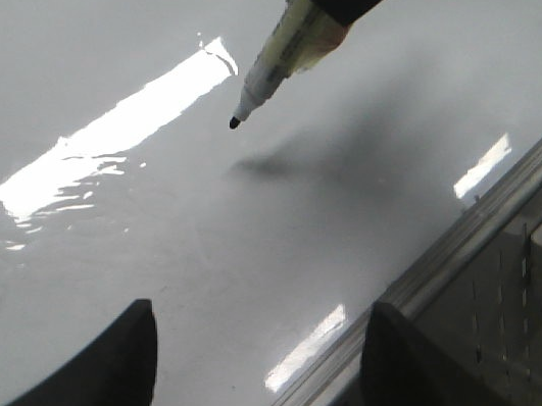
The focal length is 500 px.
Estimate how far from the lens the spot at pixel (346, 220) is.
About 26.9 cm.

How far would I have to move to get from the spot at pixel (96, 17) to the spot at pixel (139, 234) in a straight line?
About 12.4 cm.

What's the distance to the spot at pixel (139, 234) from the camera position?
About 23.9 cm.

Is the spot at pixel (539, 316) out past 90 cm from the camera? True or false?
False.

